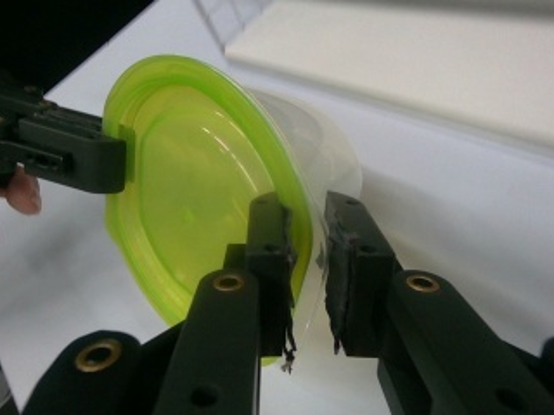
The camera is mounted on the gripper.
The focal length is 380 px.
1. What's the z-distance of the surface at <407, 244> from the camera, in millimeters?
Around 185 millimeters
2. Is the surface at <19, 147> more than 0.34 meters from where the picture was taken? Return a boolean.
False
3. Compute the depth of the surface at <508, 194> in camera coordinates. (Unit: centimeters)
Around 18.1 centimeters
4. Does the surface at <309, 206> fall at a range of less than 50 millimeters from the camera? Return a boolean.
False
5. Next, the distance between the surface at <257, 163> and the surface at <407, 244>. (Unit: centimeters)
Around 9.9 centimeters
